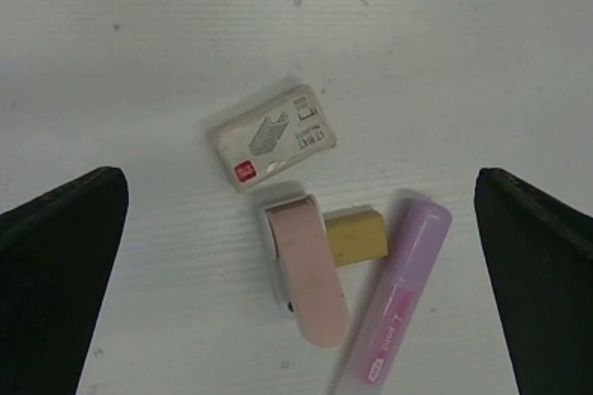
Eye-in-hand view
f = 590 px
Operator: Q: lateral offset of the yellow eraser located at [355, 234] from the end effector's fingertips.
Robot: My estimate is 2.3 cm right.
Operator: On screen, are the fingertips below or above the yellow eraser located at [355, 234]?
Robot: In the image, the fingertips are above the yellow eraser located at [355, 234].
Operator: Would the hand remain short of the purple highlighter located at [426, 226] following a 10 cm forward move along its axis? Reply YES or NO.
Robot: NO
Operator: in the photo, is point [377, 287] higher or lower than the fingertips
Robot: In the photo, point [377, 287] appears lower than the fingertips.
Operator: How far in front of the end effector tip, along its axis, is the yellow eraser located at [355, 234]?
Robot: I'd say 5.7 cm.
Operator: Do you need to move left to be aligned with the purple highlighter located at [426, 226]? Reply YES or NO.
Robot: NO
